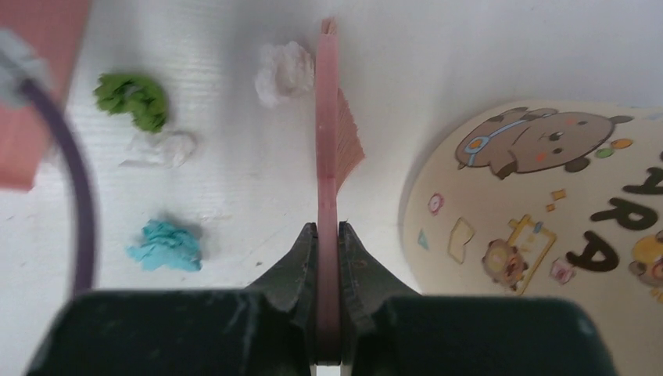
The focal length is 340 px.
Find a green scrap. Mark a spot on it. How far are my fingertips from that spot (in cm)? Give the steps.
Where the fingertips would meet: at (326, 228), depth ≈ 14.9 cm
Green scrap: at (130, 94), depth ≈ 20.2 cm
Forward = object depth - fingertip depth = 20.2 - 14.9 = 5.3 cm
Right of the fingertips ≈ -11.9 cm
Down from the fingertips ≈ -7.4 cm
Distance = sqrt(forward^2 + right^2 + down^2) = sqrt(5.3^2 + (-11.9)^2 + (-7.4)^2) = 15.0 cm
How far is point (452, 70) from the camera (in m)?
0.26
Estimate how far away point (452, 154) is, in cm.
25.2
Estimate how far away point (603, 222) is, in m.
0.14
